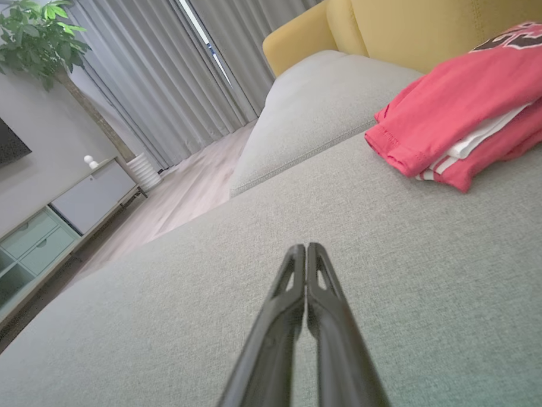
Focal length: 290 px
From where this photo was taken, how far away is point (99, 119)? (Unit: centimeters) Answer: About 328.3 cm
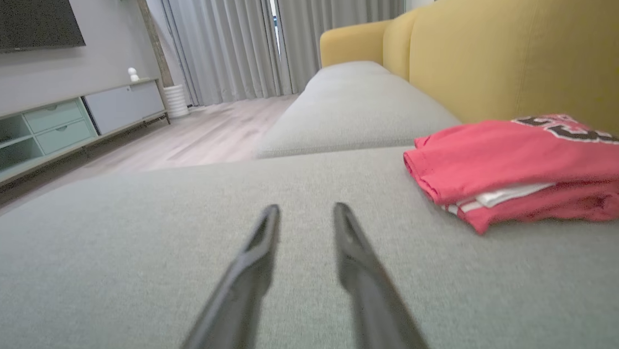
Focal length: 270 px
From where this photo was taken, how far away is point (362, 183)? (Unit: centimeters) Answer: About 35.1 cm
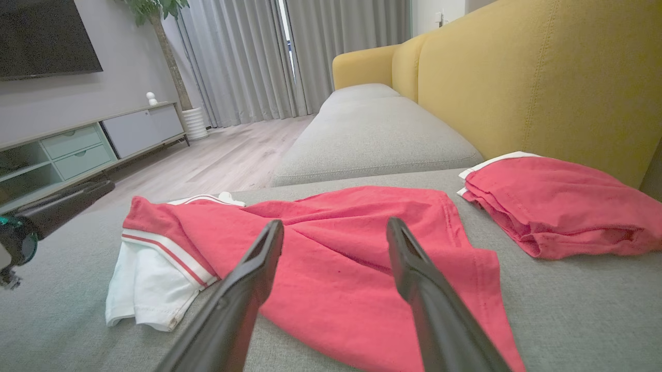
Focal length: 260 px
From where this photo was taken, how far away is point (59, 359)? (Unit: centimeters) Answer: About 20.8 cm
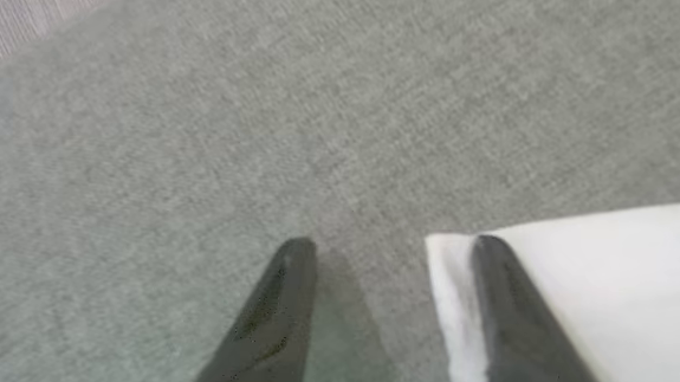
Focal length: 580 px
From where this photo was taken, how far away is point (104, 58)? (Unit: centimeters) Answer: About 16.7 cm
